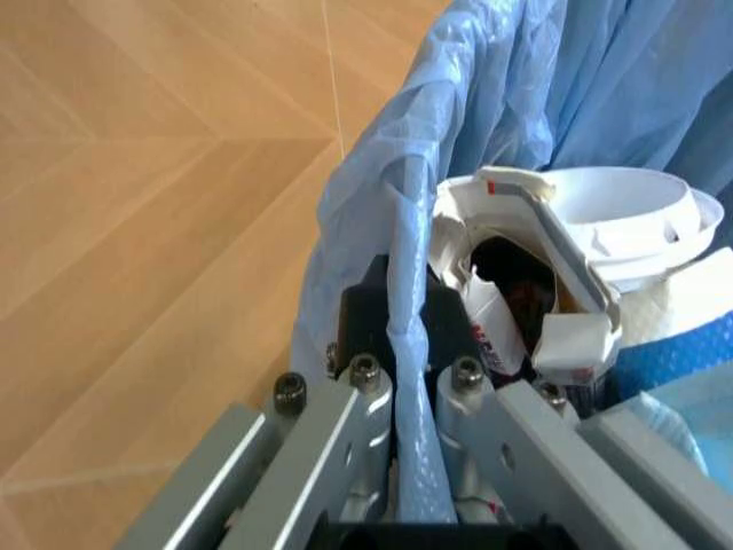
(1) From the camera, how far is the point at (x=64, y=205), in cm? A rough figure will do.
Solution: 55cm
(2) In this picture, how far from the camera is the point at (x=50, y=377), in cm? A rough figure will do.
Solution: 44cm
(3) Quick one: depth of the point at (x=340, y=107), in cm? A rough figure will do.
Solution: 73cm
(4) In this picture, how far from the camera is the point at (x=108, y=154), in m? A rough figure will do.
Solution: 0.60m
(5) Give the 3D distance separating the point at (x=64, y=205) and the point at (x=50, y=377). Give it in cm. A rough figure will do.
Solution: 21cm
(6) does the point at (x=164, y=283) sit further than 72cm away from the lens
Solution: no
